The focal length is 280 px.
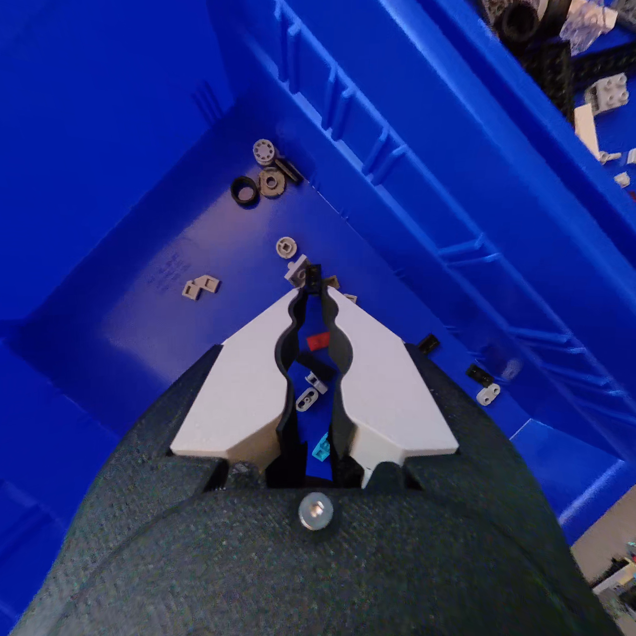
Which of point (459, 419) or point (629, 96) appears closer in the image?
point (459, 419)

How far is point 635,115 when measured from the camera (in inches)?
6.79

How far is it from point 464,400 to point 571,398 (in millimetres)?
96

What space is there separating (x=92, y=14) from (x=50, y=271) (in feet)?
0.369

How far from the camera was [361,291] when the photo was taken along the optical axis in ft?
0.551

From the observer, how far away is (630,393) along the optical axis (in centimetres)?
10.1

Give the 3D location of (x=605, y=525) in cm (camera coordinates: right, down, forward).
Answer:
(20.5, 14.8, 20.2)

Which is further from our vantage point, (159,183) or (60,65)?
(159,183)

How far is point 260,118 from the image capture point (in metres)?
0.145

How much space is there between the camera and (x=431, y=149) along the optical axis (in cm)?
8.4

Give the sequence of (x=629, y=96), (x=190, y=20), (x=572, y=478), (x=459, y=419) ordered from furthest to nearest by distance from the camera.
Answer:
(x=629, y=96) → (x=572, y=478) → (x=190, y=20) → (x=459, y=419)

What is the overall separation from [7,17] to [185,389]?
10.4cm

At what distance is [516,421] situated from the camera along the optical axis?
18.2 cm

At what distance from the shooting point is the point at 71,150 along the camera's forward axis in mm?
107

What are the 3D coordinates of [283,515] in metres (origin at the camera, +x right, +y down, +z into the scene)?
(-0.006, 0.035, 0.049)

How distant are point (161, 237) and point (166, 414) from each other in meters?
0.119

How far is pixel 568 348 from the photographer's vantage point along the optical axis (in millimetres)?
103

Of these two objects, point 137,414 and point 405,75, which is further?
point 137,414

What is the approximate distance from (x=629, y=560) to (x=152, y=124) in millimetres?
402

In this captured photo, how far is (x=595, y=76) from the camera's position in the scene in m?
0.163

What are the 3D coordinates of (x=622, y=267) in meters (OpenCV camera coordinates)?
(0.076, -0.013, 0.072)

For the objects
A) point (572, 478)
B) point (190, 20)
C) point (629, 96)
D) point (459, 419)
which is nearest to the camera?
point (459, 419)

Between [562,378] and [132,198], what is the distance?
0.731 feet
